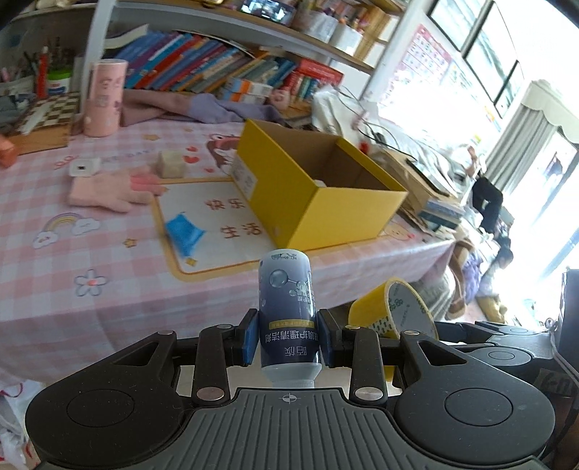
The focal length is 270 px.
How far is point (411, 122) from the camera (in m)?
1.556
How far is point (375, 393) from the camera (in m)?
0.060
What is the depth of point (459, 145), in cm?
211.6
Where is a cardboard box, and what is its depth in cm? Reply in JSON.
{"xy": [278, 163], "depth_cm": 35.8}
